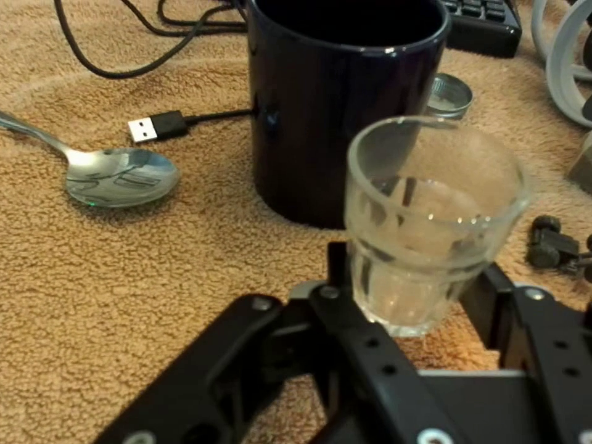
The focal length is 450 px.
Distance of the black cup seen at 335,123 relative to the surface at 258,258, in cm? 7.1 cm
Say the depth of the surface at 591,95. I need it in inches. Depth: 11.9 in.
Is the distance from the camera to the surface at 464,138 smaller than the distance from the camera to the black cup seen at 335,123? yes
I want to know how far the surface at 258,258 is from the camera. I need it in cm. 20.7 cm or so.
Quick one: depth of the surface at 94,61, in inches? I'd estimate 12.1 in.
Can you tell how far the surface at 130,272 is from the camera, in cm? I'd estimate 20.0 cm.
